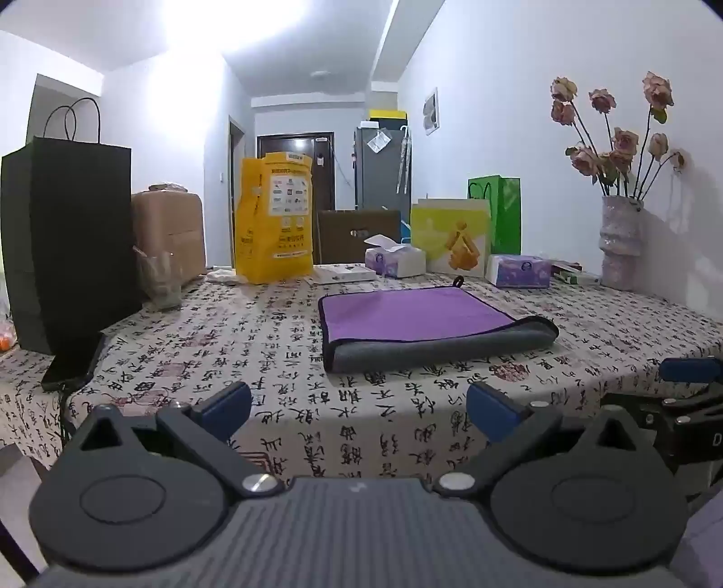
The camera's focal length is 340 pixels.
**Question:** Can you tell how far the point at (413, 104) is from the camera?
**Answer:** 290.3 cm

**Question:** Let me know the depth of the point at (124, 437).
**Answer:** 6.5 cm

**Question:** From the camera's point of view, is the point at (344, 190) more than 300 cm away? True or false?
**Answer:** true

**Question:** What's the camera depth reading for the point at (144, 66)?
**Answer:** 223.4 cm

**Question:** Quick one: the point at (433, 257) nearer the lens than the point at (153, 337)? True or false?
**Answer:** false

